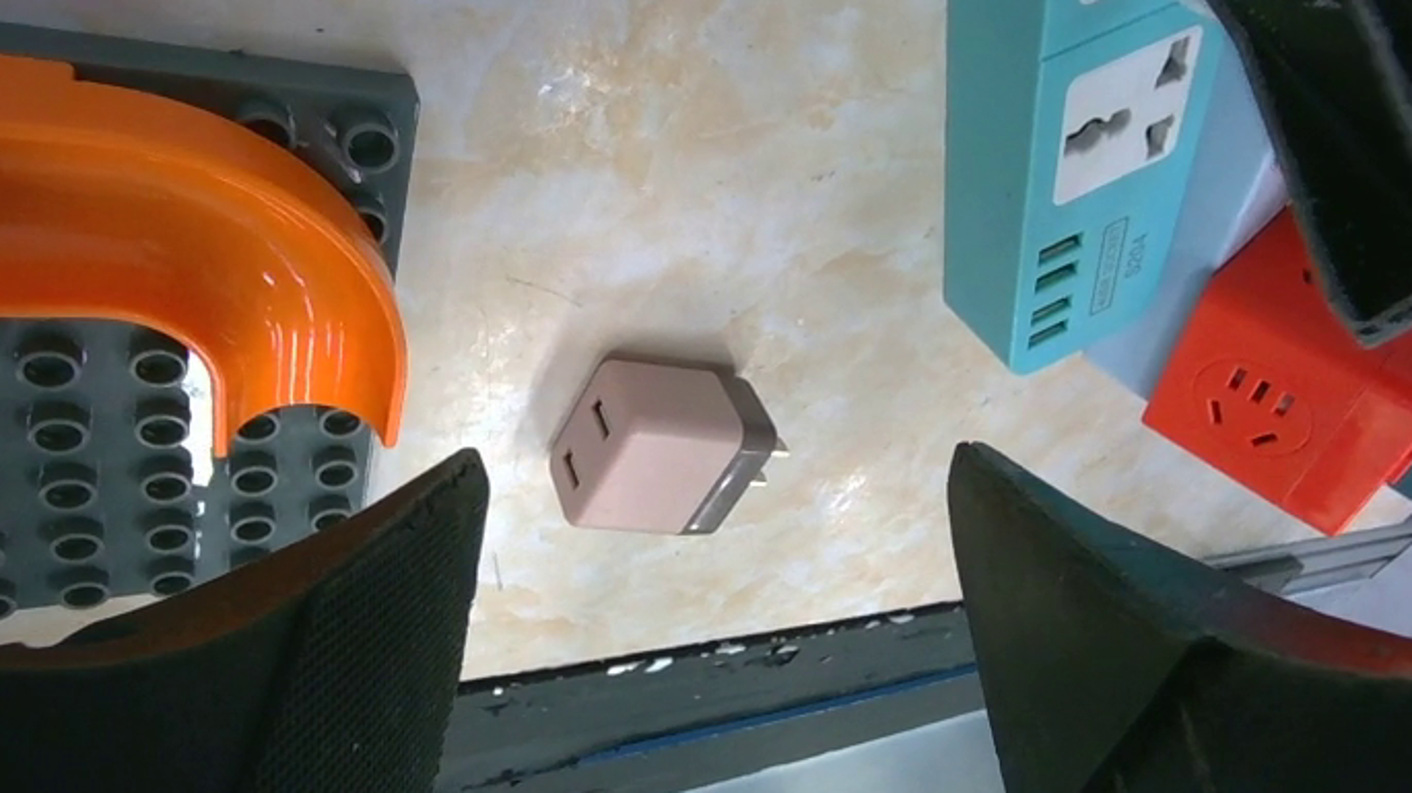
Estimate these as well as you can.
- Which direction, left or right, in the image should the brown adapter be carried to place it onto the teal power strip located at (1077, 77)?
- Right
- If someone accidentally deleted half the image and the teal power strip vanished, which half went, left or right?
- Right
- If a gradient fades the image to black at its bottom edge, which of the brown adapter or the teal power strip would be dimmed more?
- The brown adapter
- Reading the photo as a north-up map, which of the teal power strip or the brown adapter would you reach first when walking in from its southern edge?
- The brown adapter
